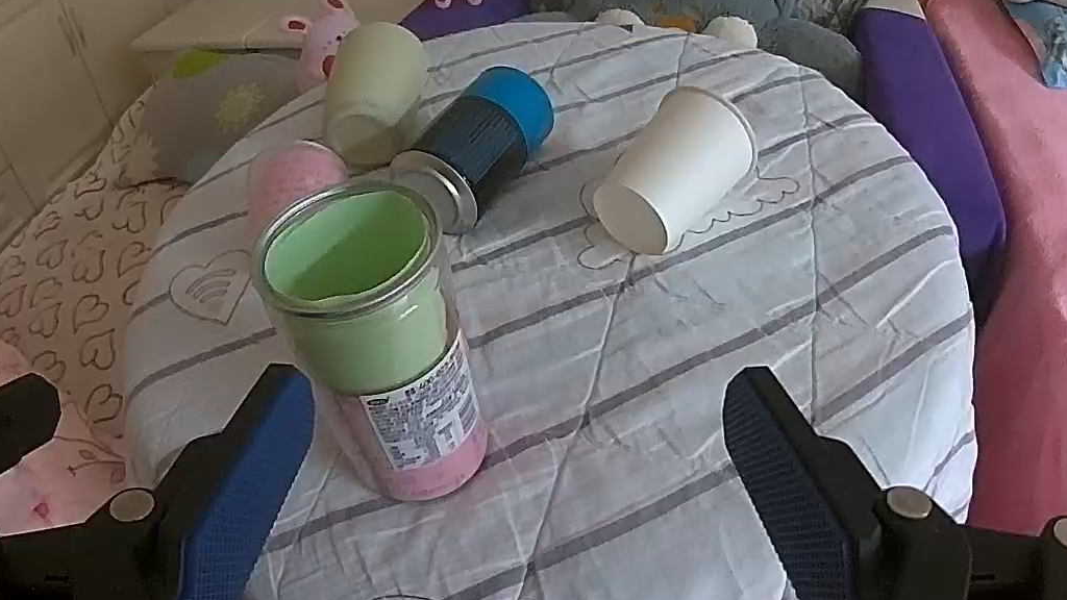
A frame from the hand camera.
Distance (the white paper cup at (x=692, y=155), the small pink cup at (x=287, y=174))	9.5 inches
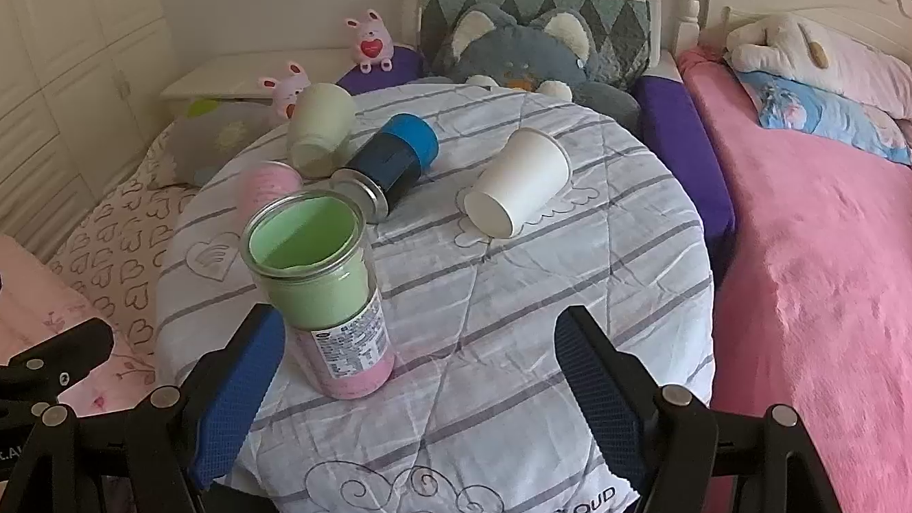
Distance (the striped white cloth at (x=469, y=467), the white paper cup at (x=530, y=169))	9.5 inches
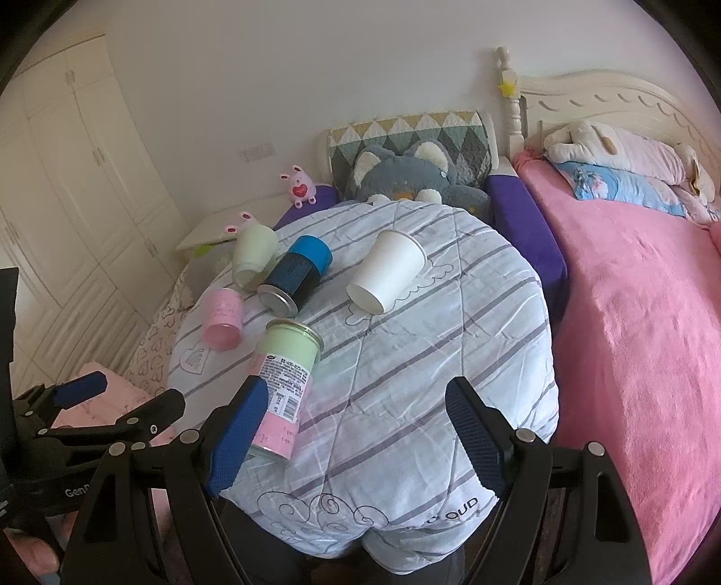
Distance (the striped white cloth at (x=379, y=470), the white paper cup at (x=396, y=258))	8.7 inches
